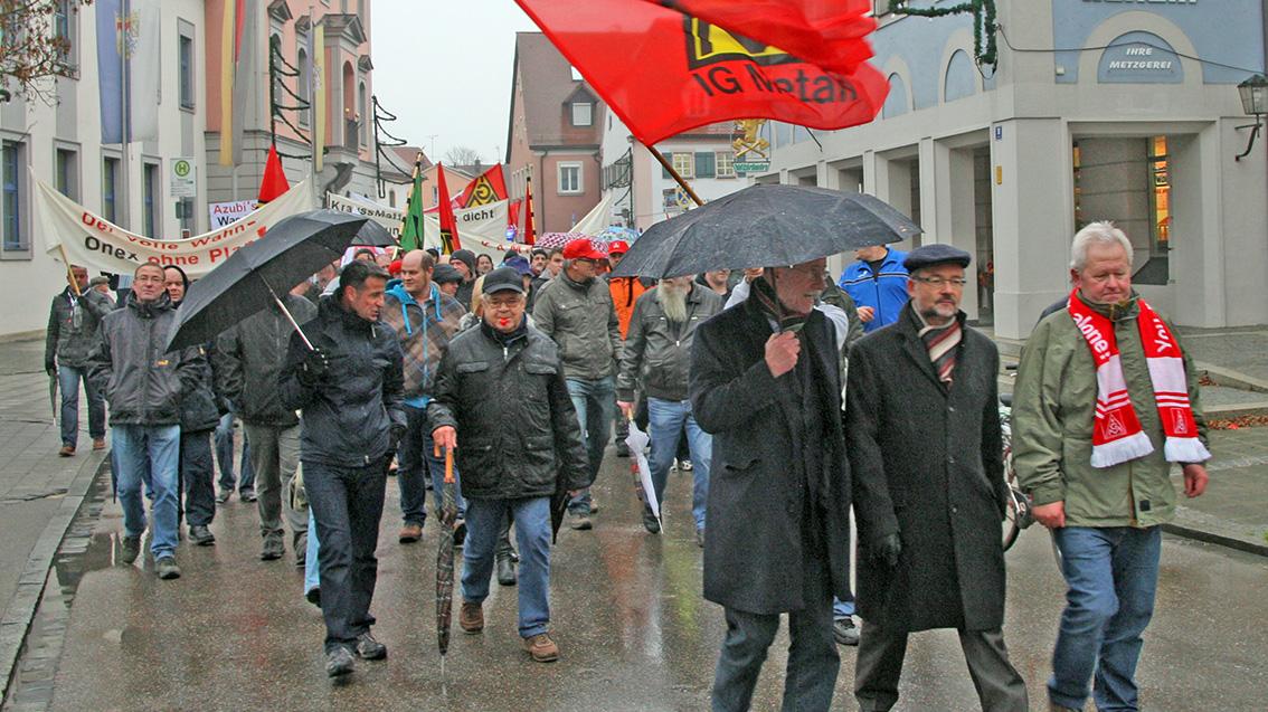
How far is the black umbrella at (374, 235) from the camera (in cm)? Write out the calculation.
Endpoints: (351, 240), (397, 243)
Physical size ≈ 21.6 cm
Size in the image = √((397 - 351)² + (243 - 240)²) = 46 px
Focal length ≈ 1400 px
Distance = focal length × physical size / size in the image = 1400 × 21.6 / 46 = 657.4 cm
